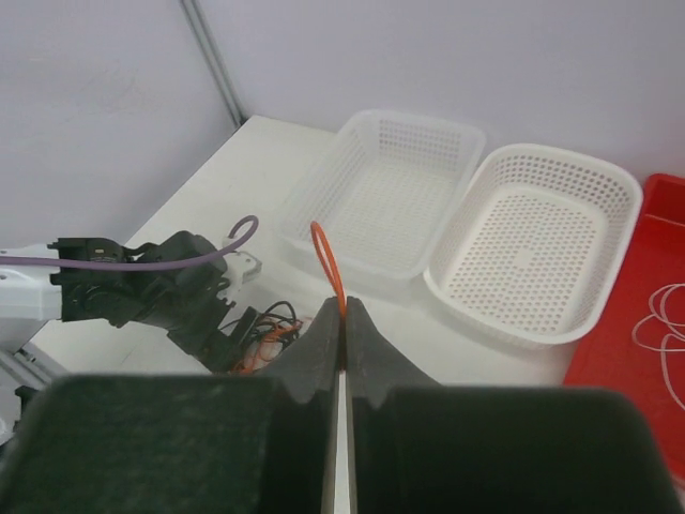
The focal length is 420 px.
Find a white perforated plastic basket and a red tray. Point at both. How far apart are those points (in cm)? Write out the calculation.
White perforated plastic basket: at (527, 259), depth ≈ 68.1 cm
Red tray: at (607, 361), depth ≈ 56.4 cm
Difference across the image ≈ 15.2 cm
Depth difference = 68.1 - 56.4 = 11.7 cm
Distance = √(difference across the image² + depth difference²) = √(15.2² + 11.7²) = 19.2 cm
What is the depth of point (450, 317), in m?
0.65
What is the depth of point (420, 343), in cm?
63.2
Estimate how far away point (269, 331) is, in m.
0.67
